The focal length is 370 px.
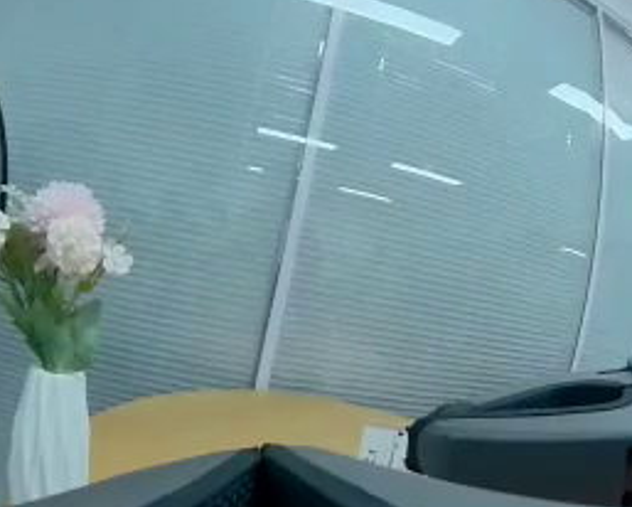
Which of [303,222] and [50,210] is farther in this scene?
[303,222]

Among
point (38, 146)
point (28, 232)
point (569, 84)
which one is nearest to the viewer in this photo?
point (28, 232)

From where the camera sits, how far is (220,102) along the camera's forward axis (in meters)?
0.964

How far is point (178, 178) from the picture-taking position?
94.0 centimetres

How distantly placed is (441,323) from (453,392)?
0.781 ft

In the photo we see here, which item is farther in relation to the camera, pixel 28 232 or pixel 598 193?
pixel 598 193

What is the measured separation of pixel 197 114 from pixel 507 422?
1.022 metres

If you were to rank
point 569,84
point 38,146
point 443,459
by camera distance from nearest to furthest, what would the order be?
1. point 443,459
2. point 38,146
3. point 569,84

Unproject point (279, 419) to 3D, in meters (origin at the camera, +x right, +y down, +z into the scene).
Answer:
(-0.079, 0.381, 0.803)

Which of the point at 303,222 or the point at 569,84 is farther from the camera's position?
the point at 569,84

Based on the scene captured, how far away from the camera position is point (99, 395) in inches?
35.03

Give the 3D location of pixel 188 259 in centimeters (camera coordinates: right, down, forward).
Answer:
(-33.9, 1.6, 94.8)

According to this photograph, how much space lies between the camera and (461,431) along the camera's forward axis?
0.114m

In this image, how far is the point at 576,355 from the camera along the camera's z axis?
4.151 feet

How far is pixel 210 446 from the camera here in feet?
1.979

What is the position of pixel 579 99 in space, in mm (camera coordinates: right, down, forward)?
(1042, -597, 1268)

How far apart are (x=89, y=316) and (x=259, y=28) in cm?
101.4

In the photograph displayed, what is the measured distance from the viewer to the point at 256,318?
0.990 meters

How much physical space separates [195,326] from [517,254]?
1.041m

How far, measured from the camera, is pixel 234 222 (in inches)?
38.38

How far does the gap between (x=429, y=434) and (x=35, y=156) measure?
1.145m

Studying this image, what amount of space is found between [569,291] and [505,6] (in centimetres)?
107.8

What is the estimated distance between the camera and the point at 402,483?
7.9 cm
